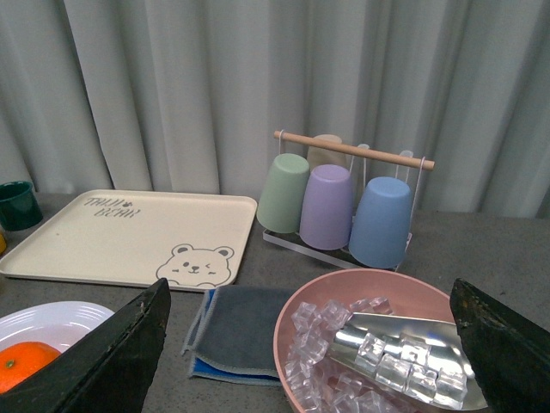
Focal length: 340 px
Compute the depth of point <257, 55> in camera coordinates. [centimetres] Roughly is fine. I'd say 57 cm.
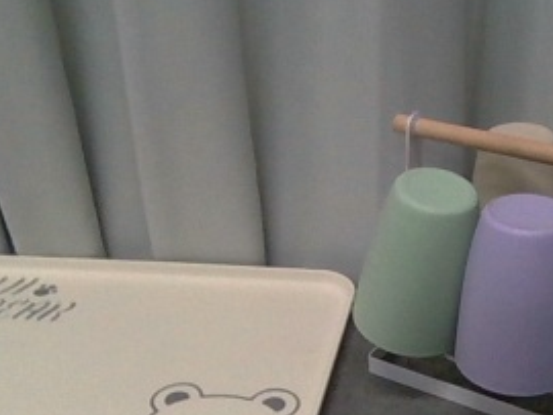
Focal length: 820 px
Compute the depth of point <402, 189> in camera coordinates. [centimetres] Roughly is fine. I'd say 50 cm.
